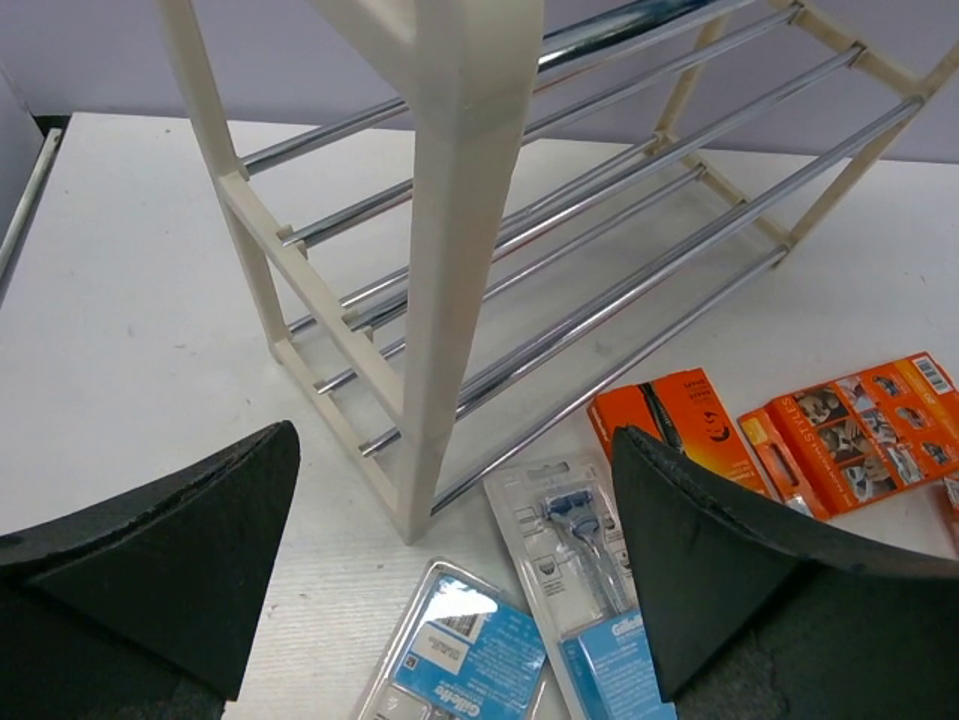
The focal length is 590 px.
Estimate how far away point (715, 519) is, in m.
0.09
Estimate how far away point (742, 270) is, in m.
0.56
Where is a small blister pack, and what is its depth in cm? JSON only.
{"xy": [465, 656], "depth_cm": 35.7}
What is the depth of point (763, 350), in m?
0.53
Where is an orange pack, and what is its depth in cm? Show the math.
Location: (844, 443)
Edge pixels: (840, 379), (877, 499)
Size in the image = √((877 − 840)² + (499 − 379)²) = 126 px
Actual size ≈ 10.1 cm
Depth = focal length × actual size / size in the image = 590 × 10.1 / 126 = 47.3 cm
